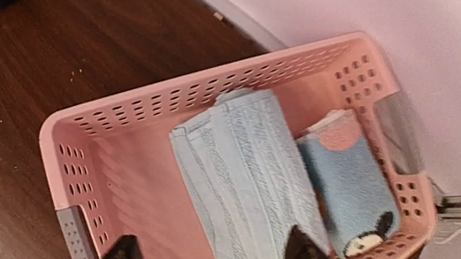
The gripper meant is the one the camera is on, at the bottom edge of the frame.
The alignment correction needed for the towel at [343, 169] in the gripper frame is 5 inches right and 3 inches down.
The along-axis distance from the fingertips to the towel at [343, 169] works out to 5 inches.
